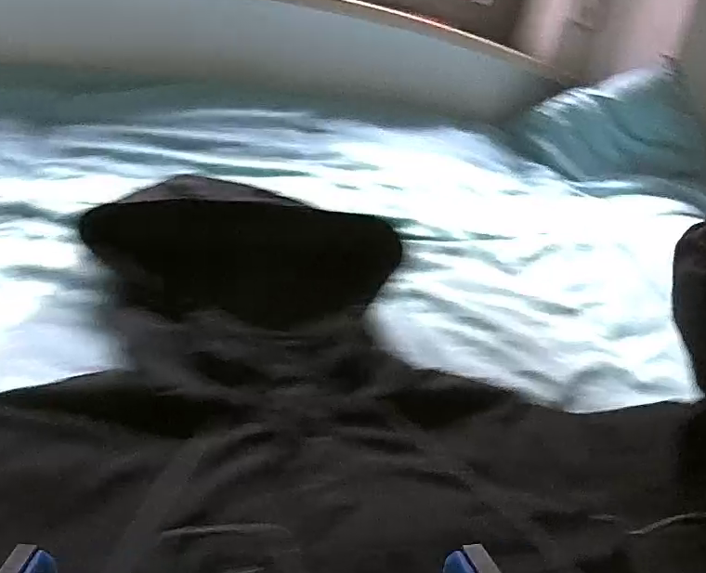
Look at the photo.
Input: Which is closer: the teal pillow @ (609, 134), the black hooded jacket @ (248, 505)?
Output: The black hooded jacket.
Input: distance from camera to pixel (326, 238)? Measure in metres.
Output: About 0.516 m.
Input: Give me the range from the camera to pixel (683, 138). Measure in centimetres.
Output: About 91.7 cm.
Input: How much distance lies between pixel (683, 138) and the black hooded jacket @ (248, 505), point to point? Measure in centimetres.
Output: About 99.5 cm.
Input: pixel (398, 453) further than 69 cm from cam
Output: No.
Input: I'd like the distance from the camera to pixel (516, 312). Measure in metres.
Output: About 0.615 m.
